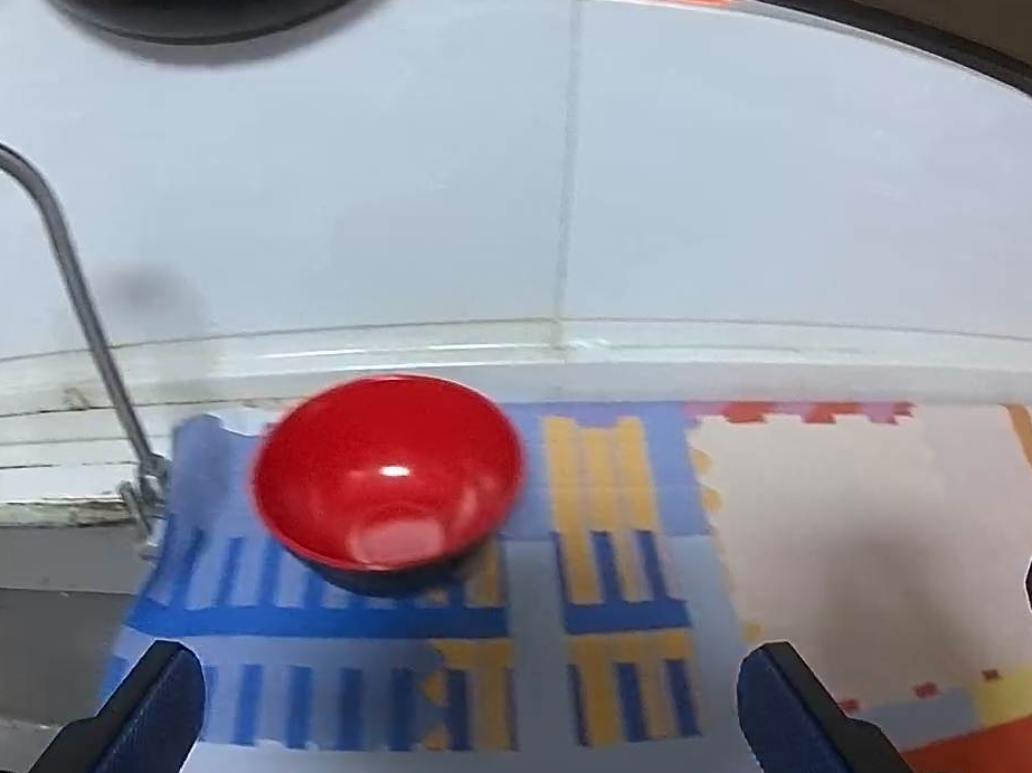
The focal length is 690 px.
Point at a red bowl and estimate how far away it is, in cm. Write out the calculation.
Pixel: (388, 477)
Opposite edges: (300, 557), (475, 392)
Size in pixels = sqrt((475 - 300)^2 + (557 - 392)^2) = 241 px
Real size: about 11.2 cm
Depth = focal length * real size / size in pixels = 690 * 11.2 / 241 = 32.1 cm
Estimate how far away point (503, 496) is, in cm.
29.1
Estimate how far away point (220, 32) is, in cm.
24.4
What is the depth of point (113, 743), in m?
0.076
